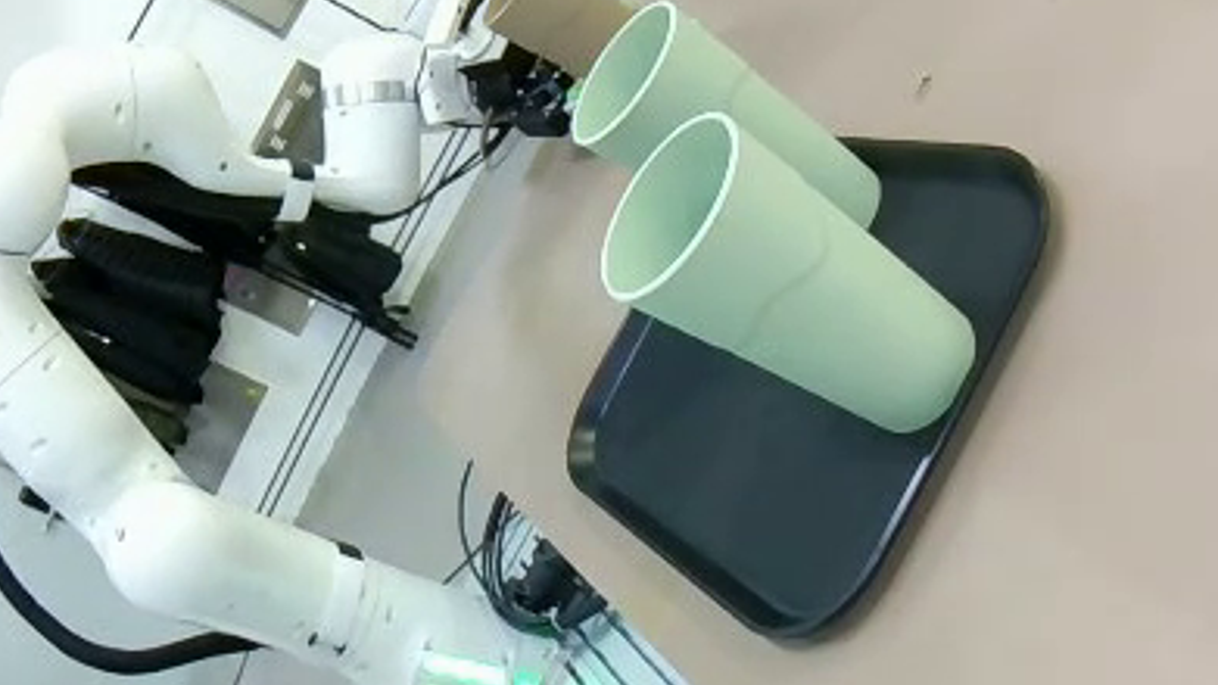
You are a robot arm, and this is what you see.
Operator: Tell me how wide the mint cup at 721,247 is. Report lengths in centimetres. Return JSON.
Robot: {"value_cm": 7}
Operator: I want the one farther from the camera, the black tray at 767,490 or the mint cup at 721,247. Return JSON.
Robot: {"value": "black tray"}
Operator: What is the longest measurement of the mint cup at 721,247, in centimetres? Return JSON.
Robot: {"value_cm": 17}
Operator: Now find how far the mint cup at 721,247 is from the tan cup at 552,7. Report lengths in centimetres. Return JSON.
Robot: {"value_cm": 53}
